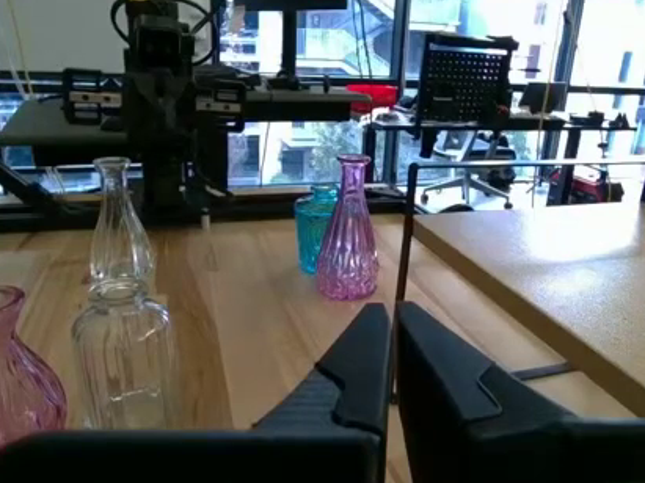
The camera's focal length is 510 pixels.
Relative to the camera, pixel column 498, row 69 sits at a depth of 97.7 in.
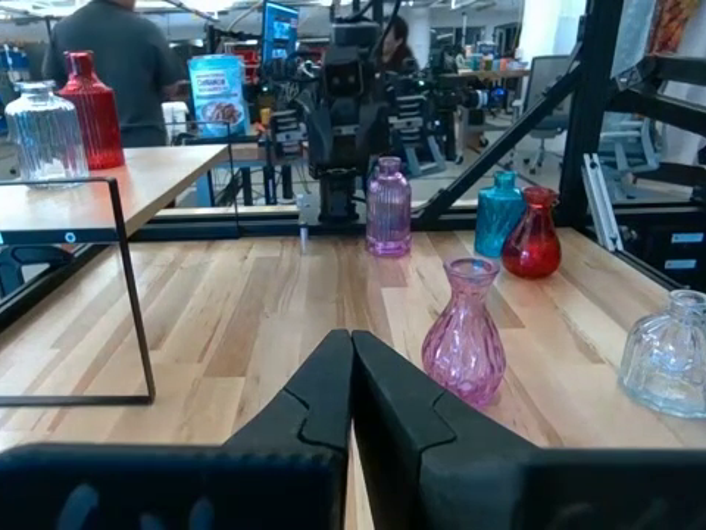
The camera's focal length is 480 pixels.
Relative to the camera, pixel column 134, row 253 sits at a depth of 27.3 in.
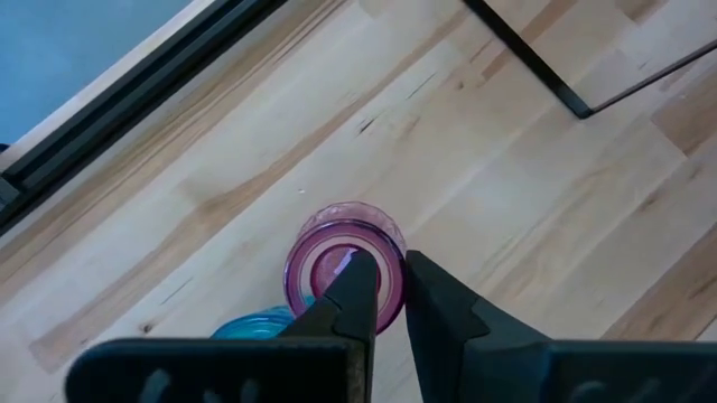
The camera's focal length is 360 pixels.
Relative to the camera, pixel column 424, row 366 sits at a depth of 3.3 in.
